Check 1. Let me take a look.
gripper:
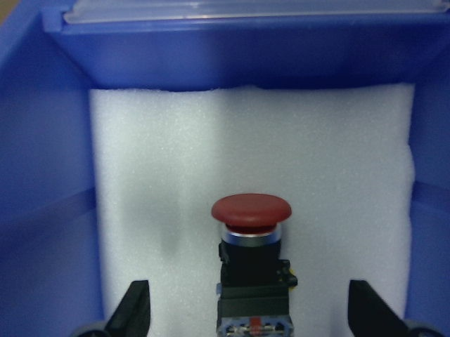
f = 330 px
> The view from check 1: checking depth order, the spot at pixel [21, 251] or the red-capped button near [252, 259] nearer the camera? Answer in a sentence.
The spot at pixel [21, 251] is nearer the lens.
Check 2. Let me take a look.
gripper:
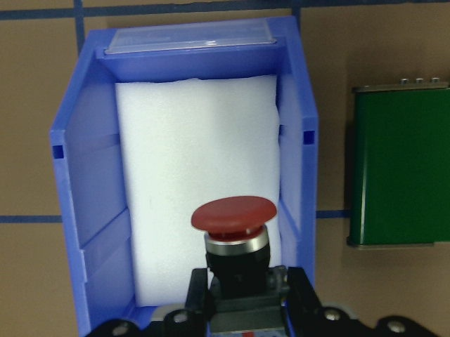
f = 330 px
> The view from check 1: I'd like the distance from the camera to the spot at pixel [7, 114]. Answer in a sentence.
The spot at pixel [7, 114] sits about 11 cm away.
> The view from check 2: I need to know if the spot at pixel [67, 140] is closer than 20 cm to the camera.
No
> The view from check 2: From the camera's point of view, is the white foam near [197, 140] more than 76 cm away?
No
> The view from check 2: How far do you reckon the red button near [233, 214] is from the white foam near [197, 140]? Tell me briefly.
About 23 cm.
